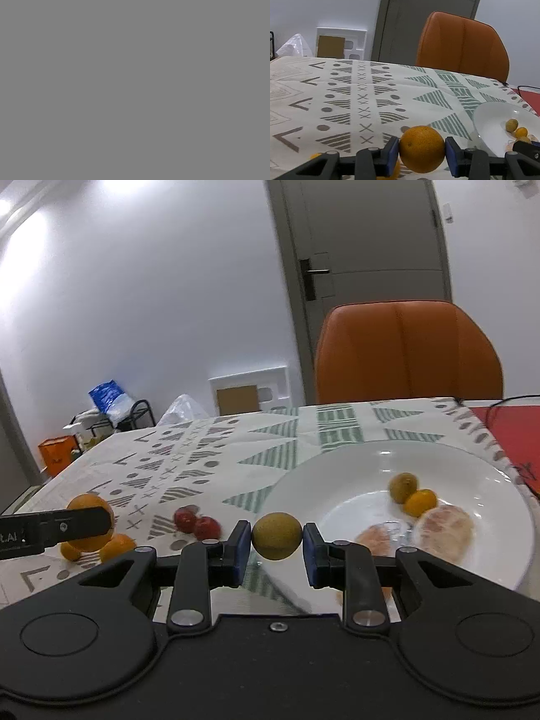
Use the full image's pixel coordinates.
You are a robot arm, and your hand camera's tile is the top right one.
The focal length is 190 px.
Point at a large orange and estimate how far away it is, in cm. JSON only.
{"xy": [421, 149], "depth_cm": 13.1}
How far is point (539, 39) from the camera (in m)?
0.972
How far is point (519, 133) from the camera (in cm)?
32.5
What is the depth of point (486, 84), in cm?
55.0
